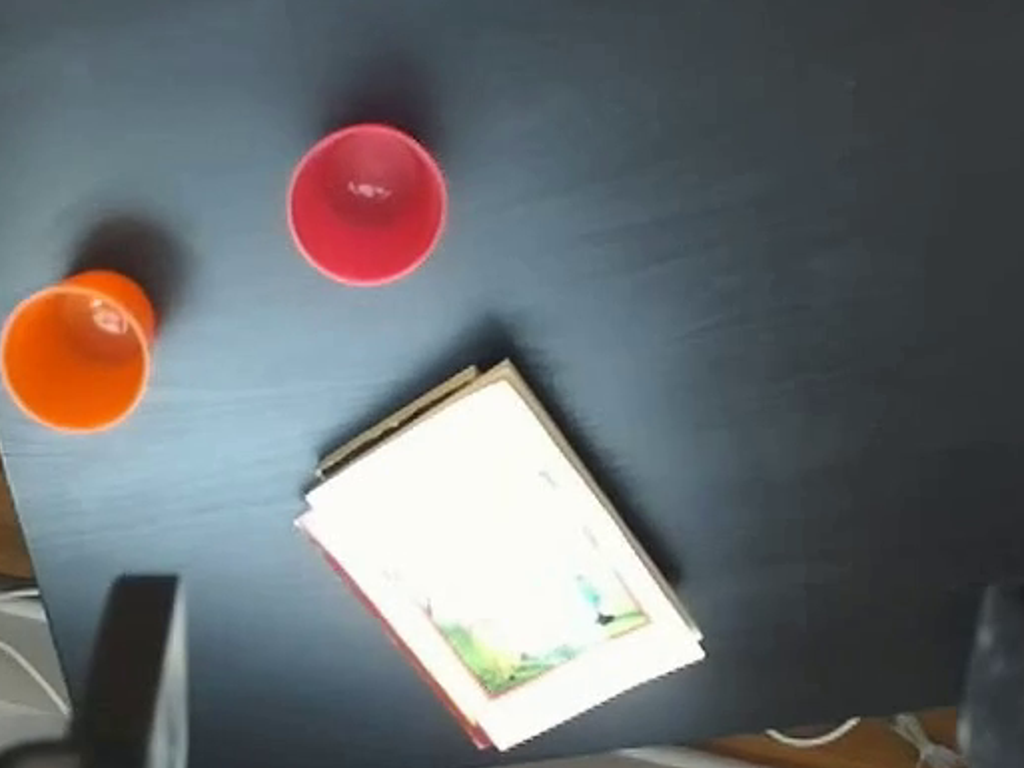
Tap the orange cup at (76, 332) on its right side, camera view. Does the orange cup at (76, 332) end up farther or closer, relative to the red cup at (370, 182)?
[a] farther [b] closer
a
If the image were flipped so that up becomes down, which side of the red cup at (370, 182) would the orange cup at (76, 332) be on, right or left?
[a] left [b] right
a
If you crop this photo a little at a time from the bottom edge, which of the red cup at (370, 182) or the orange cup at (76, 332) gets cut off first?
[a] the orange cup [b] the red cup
a
